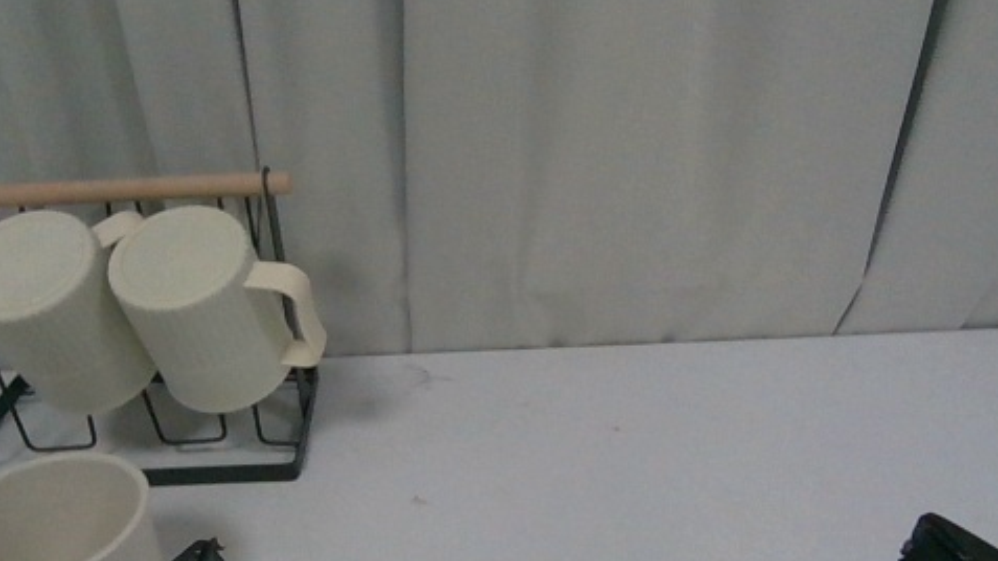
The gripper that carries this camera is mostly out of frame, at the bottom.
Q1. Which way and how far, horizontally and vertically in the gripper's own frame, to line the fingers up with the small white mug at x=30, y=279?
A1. Left 22.8 centimeters; down 10.7 centimeters.

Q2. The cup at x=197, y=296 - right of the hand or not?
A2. Nope.

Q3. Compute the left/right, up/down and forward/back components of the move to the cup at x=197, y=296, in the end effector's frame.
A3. Left 14.1 centimeters; down 11.2 centimeters; forward 29.9 centimeters.

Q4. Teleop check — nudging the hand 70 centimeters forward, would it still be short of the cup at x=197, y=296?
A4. Nope.

